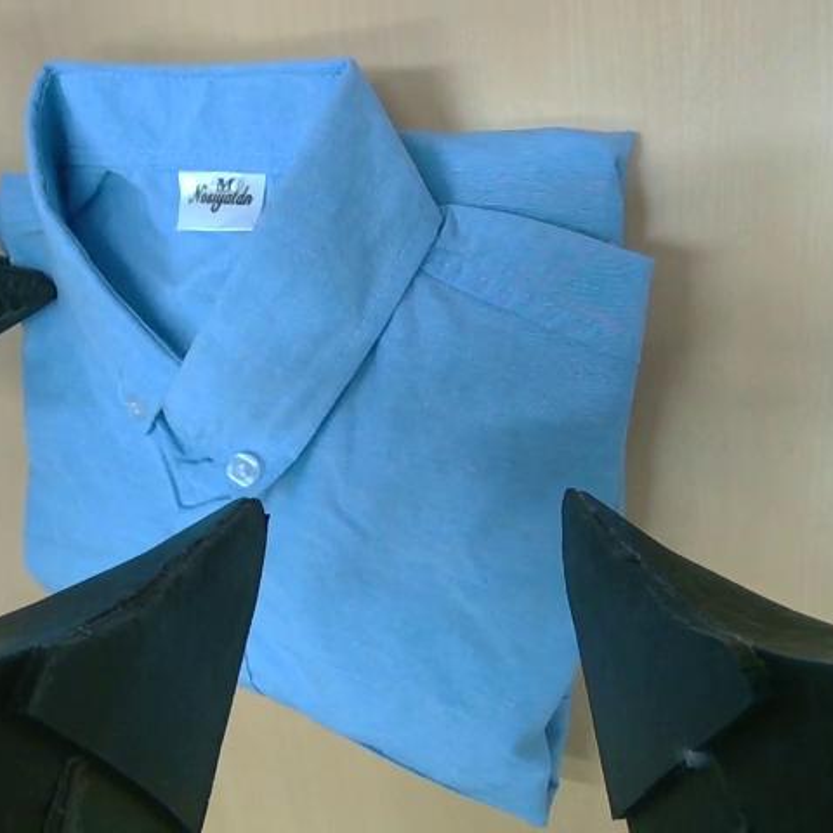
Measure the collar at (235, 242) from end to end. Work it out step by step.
True span ≈ 12.2 cm
Endpoints: (232, 66), (239, 453)
Span in pixels = √((239 - 232)² + (453 - 66)²) = 387 px
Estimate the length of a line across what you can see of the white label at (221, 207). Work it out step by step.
True span ≈ 1.8 cm
Endpoints: (221, 172), (221, 229)
Span in pixels = 229 - 172 = 57 px
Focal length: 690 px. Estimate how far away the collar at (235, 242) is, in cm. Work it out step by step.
Depth = focal length × true span / span in pixels = 690 × 12.2 / 387 = 21.8 cm
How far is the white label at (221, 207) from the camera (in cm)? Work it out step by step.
Depth = focal length × true span / span in pixels = 690 × 1.8 / 57 = 21.8 cm
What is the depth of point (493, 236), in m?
0.192
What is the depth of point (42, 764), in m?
0.066
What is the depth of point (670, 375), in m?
0.203
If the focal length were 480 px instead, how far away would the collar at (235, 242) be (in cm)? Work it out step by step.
Depth = focal length × true span / span in pixels = 480 × 12.2 / 387 = 15.1 cm
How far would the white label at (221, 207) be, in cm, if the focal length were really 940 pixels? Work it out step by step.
Depth = focal length × true span / span in pixels = 940 × 1.8 / 57 = 29.7 cm
